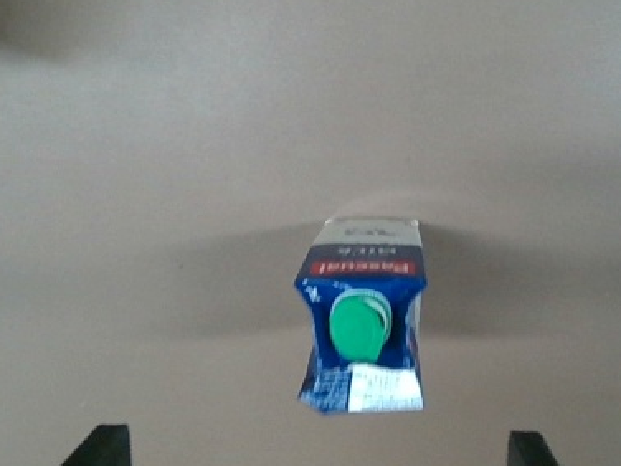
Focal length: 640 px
Give the 3D distance separating the surface at column 418, row 5 and the surface at column 377, row 379. Give it in inches. A rough figure will do.
Answer: 12 inches
Not the pixel distance, the real one: how far is the surface at column 53, row 228 from the surface at column 165, row 361 (inches)? A rough figure will do.
Answer: 6 inches
What's the straight distance from the surface at column 385, row 283 over to the surface at column 170, row 404 (inches)? A rough figure will do.
Answer: 12 inches
Could you check which is nearer to the camera, the surface at column 418, row 5 or the surface at column 170, row 404?
Answer: the surface at column 418, row 5
Camera distance of the surface at column 165, row 361 (inches)? A rough figure will do.
Answer: 22 inches
What distance separates the surface at column 471, row 329 from the camera (inches)? A rough figure will do.
Answer: 21 inches
